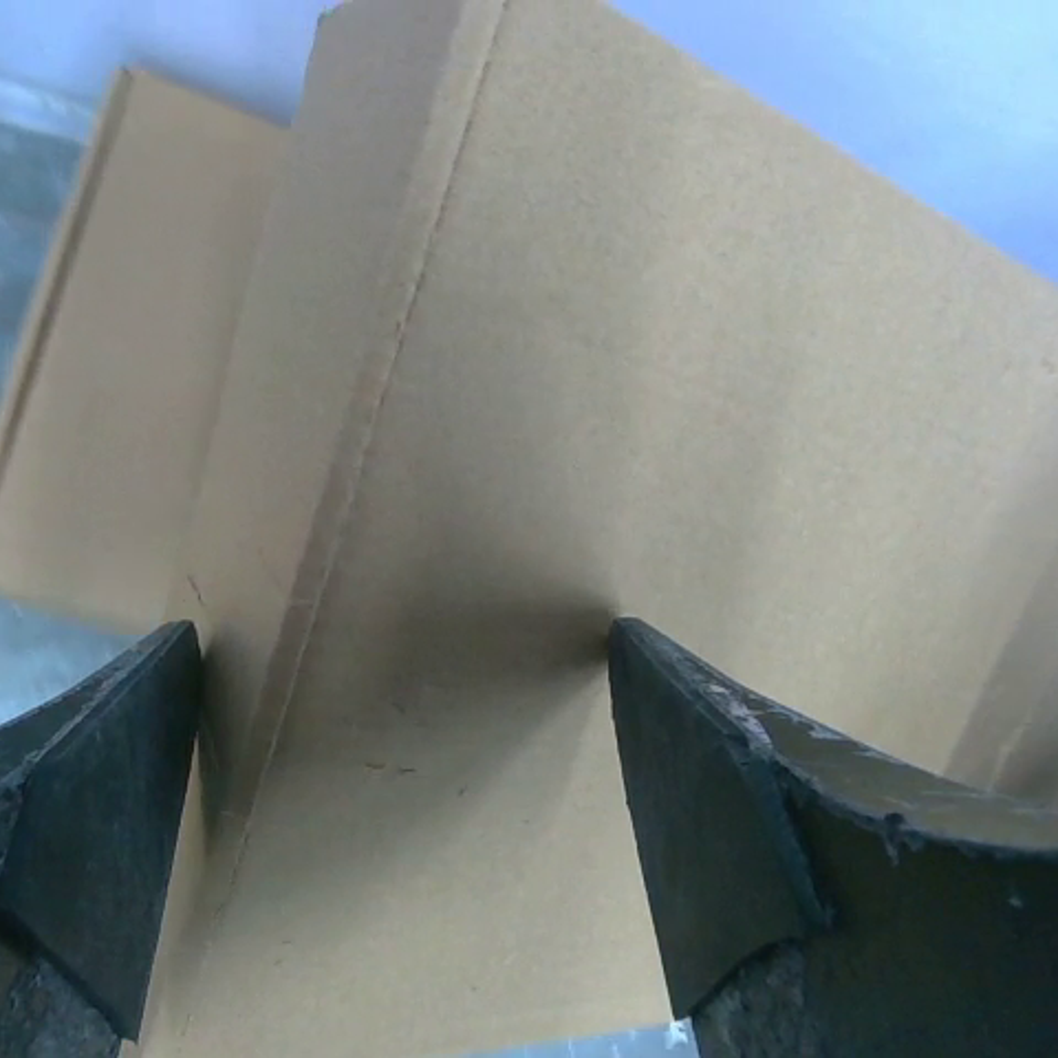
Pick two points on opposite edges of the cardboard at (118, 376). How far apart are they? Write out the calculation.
Actual size ≈ 18.0 cm
Endpoints: (51, 606), (200, 96)
Apparent size = √((200 - 51)² + (606 - 96)²) = 531 px
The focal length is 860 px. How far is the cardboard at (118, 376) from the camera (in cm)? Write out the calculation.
Depth = focal length × actual size / apparent size = 860 × 18.0 / 531 = 29.2 cm
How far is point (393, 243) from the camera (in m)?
0.120
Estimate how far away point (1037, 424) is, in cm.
20.4
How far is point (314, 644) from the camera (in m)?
0.133
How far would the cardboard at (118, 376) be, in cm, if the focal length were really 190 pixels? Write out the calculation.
Depth = focal length × actual size / apparent size = 190 × 18.0 / 531 = 6.4 cm
